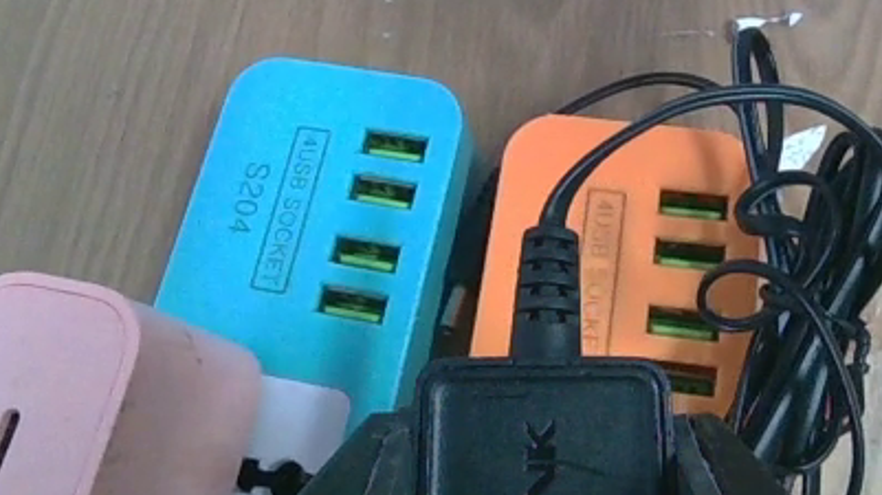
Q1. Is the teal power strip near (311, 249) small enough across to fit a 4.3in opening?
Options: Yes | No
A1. Yes

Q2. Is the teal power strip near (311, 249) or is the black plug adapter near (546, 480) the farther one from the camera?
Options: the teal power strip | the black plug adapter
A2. the teal power strip

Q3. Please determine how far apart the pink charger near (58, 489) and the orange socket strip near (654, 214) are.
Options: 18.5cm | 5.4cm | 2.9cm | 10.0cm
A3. 10.0cm

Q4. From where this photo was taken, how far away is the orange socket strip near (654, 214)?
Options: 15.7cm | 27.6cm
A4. 15.7cm

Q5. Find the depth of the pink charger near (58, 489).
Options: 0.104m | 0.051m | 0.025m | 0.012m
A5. 0.104m

